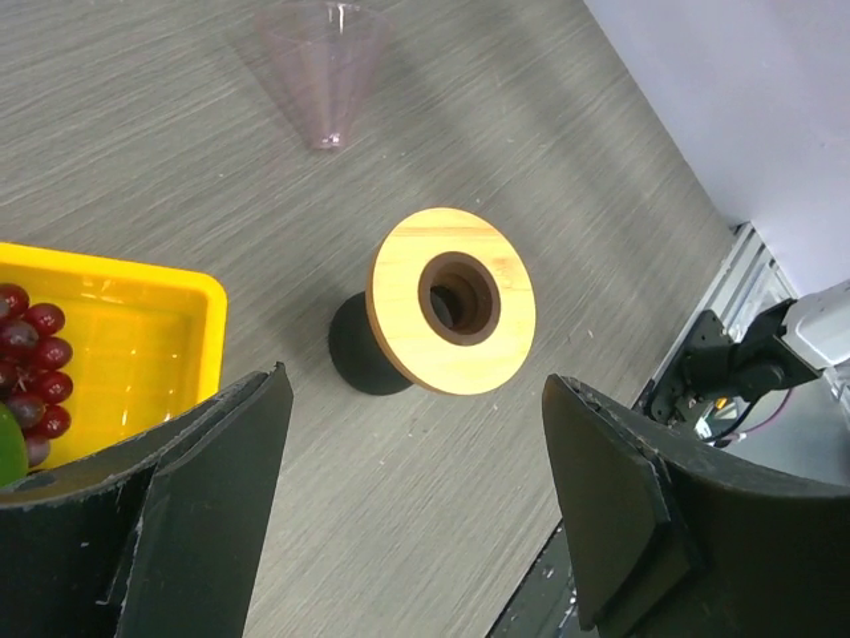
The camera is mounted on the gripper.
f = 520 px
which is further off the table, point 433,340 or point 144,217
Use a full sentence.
The one that's higher is point 433,340.
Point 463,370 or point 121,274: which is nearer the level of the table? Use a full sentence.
The one that's lower is point 121,274.
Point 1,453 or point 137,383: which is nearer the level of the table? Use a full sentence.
The one that's lower is point 137,383.
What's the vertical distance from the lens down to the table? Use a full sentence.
The lens's height over the table is 409 mm.
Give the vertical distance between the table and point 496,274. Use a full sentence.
Point 496,274 is 144 mm above the table.
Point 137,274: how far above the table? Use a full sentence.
Measured up from the table, point 137,274 is at 62 mm.
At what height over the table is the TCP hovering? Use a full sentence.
The tool tip's height over the table is 276 mm.
